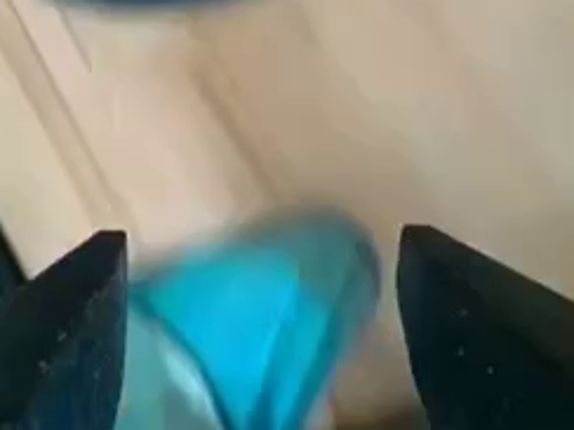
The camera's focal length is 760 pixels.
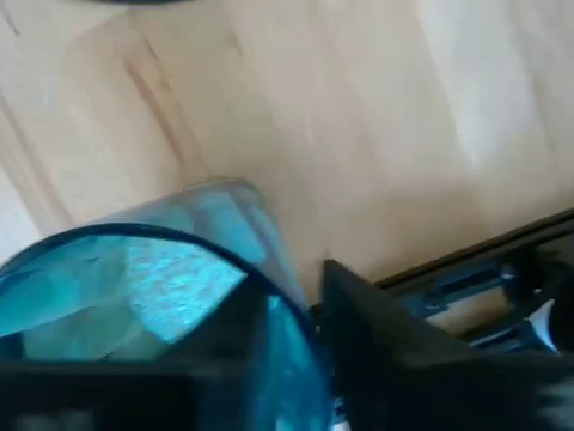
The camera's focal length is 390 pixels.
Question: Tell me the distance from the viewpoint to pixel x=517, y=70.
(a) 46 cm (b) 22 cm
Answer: (b) 22 cm

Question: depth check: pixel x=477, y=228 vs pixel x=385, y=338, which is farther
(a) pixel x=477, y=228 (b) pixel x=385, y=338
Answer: (a) pixel x=477, y=228

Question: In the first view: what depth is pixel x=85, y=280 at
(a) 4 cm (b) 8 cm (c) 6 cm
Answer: (b) 8 cm

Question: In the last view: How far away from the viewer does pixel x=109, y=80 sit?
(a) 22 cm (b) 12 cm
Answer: (a) 22 cm

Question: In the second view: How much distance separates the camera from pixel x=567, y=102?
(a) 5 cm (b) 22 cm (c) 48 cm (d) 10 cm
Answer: (b) 22 cm

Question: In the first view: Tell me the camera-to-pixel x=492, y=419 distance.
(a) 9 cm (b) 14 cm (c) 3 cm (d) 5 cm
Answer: (a) 9 cm

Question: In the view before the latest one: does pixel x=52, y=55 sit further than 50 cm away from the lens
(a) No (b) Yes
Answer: (a) No

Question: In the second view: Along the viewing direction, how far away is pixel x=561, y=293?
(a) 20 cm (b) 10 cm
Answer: (a) 20 cm

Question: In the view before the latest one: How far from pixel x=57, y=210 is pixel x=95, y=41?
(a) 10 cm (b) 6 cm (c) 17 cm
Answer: (a) 10 cm

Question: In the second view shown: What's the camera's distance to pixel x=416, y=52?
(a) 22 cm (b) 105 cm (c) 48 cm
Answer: (a) 22 cm

